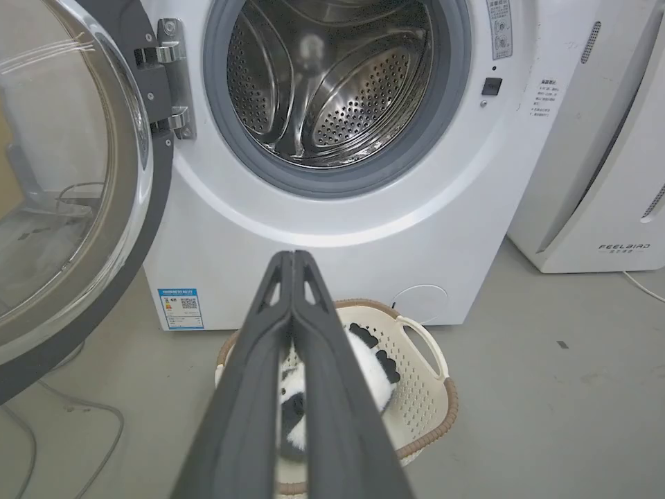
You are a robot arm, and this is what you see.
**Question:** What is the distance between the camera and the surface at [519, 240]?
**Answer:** 100.1cm

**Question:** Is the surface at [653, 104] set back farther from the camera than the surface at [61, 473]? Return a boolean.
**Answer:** true

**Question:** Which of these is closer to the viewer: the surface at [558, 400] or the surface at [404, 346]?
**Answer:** the surface at [404, 346]

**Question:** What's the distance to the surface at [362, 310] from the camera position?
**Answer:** 58.0cm

